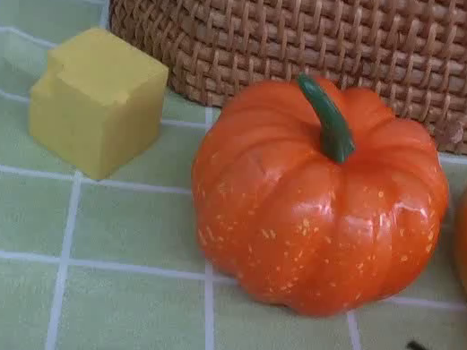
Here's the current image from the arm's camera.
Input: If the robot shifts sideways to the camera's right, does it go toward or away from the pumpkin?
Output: toward
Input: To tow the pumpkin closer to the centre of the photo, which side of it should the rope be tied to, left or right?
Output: left
